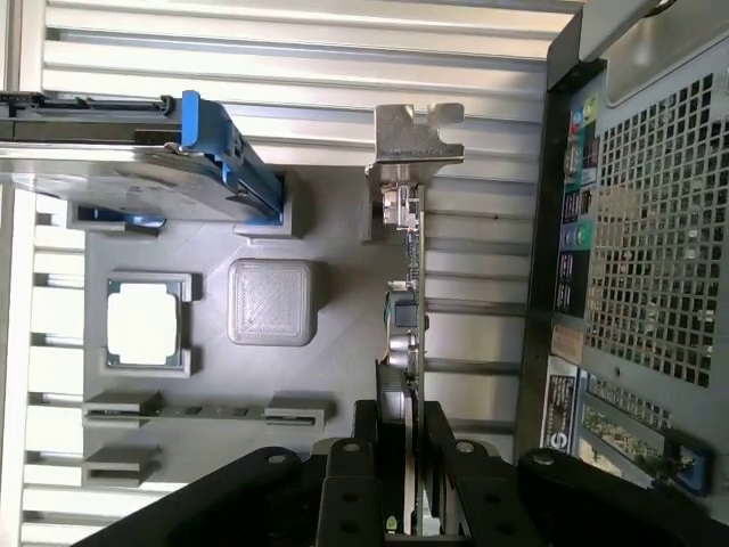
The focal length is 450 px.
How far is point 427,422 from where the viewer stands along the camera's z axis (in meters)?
0.13

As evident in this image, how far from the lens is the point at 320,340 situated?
28.7 cm

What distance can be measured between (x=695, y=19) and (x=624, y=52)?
1.29 inches

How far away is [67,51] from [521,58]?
296 mm

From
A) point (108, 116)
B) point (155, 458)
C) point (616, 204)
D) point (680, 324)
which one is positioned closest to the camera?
point (108, 116)

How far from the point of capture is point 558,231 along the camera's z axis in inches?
10.69

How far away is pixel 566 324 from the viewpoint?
25.5 cm

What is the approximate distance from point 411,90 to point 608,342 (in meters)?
0.19

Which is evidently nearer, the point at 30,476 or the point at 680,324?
the point at 680,324

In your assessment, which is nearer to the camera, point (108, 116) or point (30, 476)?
point (108, 116)

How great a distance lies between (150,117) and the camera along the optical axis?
5.36 inches

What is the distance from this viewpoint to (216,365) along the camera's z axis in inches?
11.28

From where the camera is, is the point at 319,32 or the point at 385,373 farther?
the point at 319,32

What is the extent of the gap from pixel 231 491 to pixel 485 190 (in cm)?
24.8

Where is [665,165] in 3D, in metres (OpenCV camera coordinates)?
(0.123, -0.046, 0.181)

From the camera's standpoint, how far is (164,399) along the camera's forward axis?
286mm

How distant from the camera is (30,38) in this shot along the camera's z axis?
0.29m

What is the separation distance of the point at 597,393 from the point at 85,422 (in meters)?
0.30

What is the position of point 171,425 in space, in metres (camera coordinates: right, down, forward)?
(-0.123, 0.094, 0.284)

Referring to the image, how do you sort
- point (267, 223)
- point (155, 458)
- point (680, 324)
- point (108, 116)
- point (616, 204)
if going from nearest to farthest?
point (108, 116), point (680, 324), point (616, 204), point (267, 223), point (155, 458)

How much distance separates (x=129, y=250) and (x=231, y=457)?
14.8cm

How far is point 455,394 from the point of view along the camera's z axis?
0.964ft

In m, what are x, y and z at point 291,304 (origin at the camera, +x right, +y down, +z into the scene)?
(-0.023, 0.008, 0.145)
